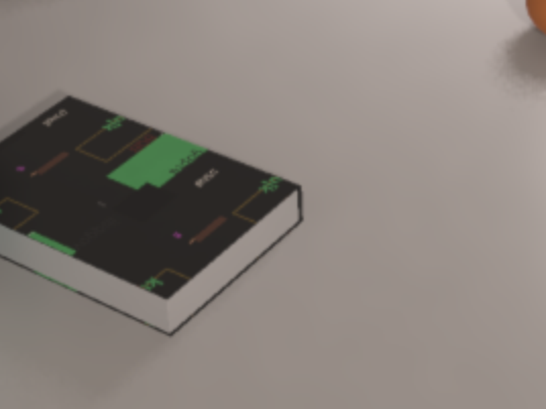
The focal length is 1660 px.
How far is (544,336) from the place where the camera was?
0.99 meters

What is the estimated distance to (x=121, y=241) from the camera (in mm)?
1031

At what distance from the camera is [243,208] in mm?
1053

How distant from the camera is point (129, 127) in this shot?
3.720 ft

